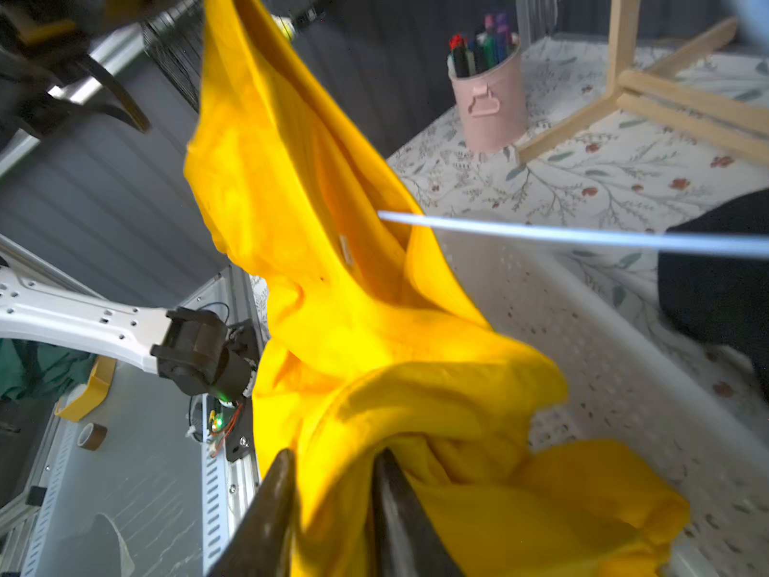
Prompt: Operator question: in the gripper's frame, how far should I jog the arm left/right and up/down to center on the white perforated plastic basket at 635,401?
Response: right: 7.6 inches, down: 2.7 inches

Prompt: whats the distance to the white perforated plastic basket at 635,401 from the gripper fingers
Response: 8.9 inches

